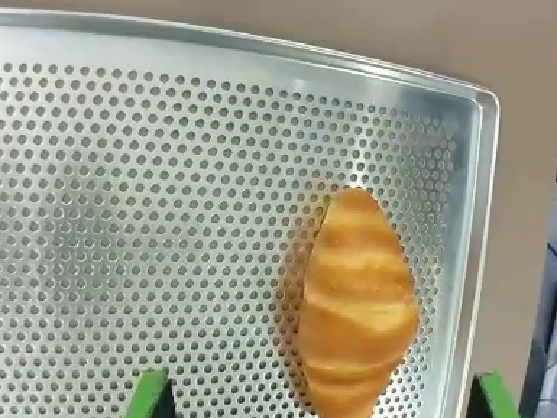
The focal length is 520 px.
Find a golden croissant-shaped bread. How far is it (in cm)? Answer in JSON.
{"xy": [360, 308], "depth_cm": 26.6}
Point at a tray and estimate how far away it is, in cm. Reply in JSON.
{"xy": [93, 193], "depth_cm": 24.2}
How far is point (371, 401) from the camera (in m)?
0.292
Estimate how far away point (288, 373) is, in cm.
30.5
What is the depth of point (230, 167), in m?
0.272
